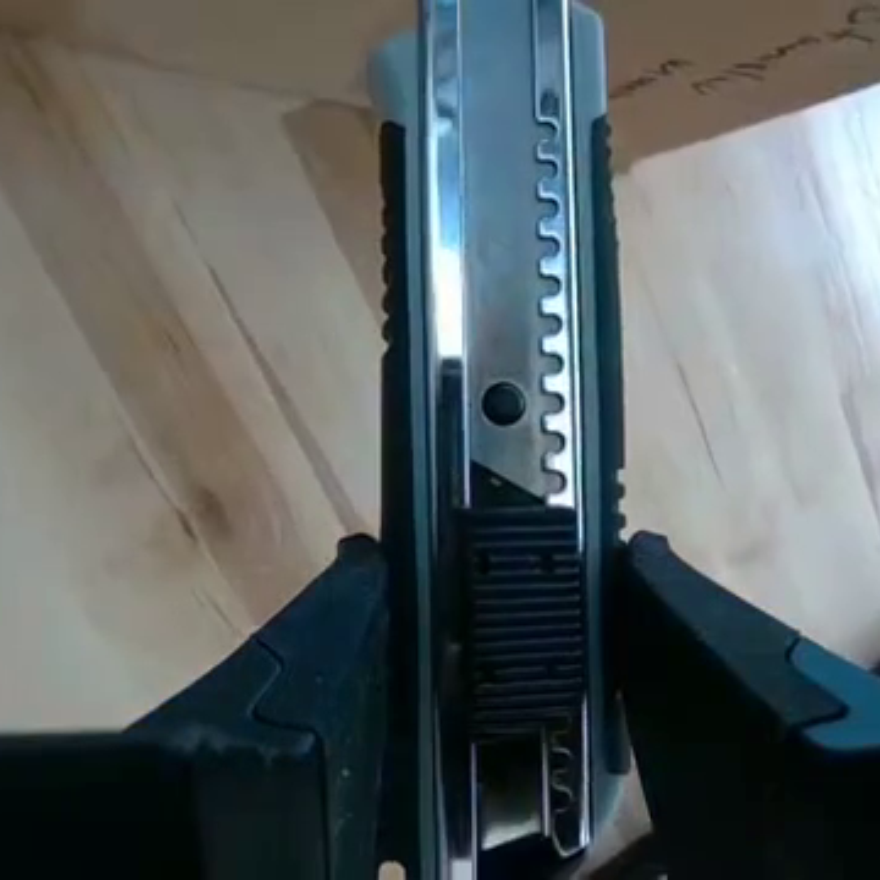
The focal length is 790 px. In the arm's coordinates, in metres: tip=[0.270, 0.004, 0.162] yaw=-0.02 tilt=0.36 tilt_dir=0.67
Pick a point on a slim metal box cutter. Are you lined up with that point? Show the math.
Slim metal box cutter: pixel (507, 649)
Where the gripper would land: (510, 574)
Gap right in the picture ≈ -0.007 m
Gap up in the picture ≈ -0.004 m
Picture right, in the arm's axes = (cos(yaw), sin(yaw)) = (cos(-0.02), sin(-0.02)) = (1.000, -0.020)
Picture up, in the arm's axes = (-sin(yaw), cos(yaw)) = (0.020, 1.000)
Move = gap right · picture right + gap up · picture up = -0.007 · (1.000, -0.020) + (-0.004) · (0.020, 1.000) = (-0.007, -0.004) m
New position = tip + move = (0.270, 0.004) + (-0.007, -0.004) = (0.263, 0.000) m
Length of the move = √((-0.007)² + (-0.004)²) = 0.008 m
Lined up (within 0.02 m)? 0.008 < 0.02, so yes
